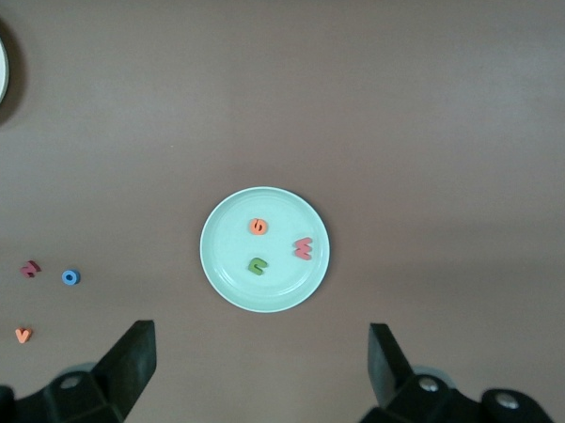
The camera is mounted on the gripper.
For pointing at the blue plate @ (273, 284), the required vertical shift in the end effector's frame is down.
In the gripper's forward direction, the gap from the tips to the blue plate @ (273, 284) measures 40.9cm.
